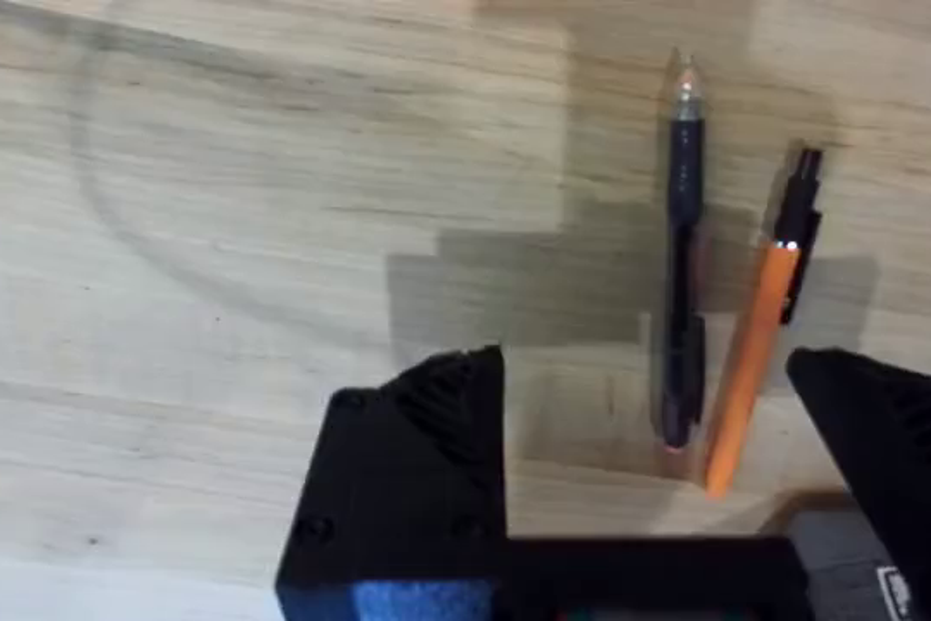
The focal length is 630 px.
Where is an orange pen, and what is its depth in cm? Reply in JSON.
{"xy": [797, 221], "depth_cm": 21.7}
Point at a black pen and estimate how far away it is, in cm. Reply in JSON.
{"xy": [681, 390], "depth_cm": 24.3}
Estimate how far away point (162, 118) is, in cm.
20.7
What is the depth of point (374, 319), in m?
0.237
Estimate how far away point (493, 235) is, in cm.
22.5
